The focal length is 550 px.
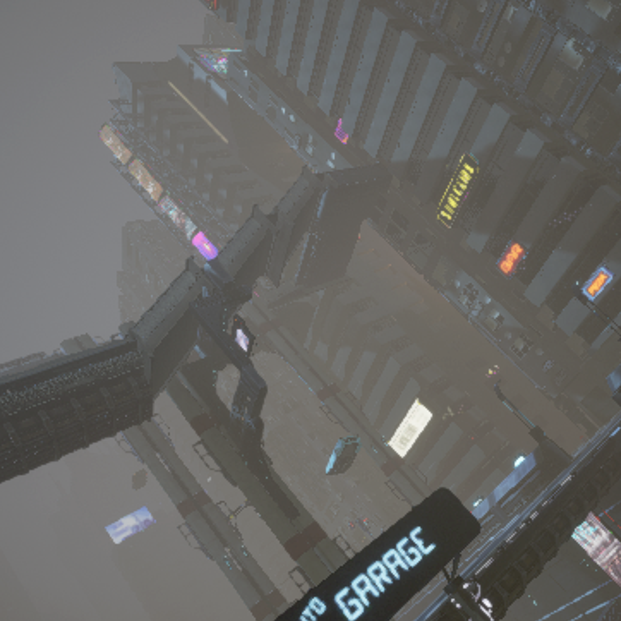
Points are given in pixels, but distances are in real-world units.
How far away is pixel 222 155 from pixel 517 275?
44.6 meters

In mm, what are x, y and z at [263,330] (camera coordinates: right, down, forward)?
(-4151, 2136, 53866)

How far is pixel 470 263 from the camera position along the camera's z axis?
44.5 meters

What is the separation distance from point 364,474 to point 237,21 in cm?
5571

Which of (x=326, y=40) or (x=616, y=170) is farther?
(x=326, y=40)

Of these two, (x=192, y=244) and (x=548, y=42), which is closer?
(x=548, y=42)

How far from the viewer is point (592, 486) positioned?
22.9 meters

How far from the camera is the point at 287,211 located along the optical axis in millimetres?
40021

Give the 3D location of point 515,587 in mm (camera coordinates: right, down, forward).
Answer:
(7887, 10712, 19120)

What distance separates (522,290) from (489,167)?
9.80 meters

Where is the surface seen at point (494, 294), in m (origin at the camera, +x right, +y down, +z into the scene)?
(14.73, -1.26, 42.36)

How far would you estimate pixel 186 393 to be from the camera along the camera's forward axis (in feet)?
110

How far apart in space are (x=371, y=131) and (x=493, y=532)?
31.8m

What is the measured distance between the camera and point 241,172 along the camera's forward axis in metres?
70.6

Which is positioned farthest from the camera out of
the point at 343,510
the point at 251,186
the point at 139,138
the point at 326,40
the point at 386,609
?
the point at 139,138

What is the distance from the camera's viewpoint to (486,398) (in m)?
53.1

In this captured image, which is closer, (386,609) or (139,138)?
(386,609)

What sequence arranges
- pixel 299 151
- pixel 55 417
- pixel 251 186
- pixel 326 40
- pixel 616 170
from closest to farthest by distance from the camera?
pixel 55 417 < pixel 616 170 < pixel 326 40 < pixel 299 151 < pixel 251 186

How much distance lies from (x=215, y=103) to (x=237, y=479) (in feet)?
175

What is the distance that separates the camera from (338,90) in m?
47.2

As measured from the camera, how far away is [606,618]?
2637 cm

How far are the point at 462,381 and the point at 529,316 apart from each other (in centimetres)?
1427

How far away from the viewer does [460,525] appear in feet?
56.9
